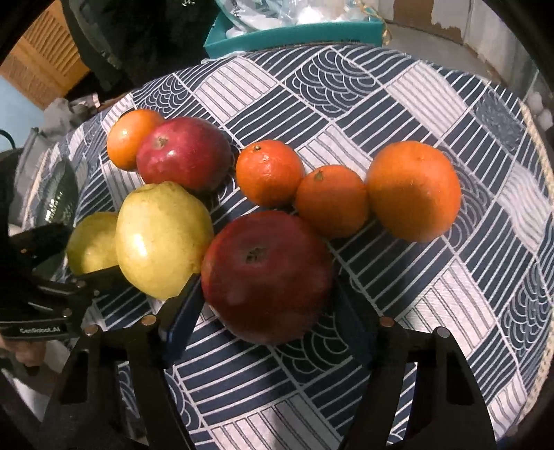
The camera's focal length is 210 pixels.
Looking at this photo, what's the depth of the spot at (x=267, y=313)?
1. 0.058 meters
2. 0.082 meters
2.
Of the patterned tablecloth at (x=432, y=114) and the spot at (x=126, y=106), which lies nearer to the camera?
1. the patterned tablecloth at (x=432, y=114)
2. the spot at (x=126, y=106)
1.
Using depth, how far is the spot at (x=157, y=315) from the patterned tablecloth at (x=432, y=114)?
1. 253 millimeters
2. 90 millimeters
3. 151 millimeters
1.
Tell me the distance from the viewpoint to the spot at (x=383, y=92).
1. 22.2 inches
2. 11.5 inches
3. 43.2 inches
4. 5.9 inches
4.
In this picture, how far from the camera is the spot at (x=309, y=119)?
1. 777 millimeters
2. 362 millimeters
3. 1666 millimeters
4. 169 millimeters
4.
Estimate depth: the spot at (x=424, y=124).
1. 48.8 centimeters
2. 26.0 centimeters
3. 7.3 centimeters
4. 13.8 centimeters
4.
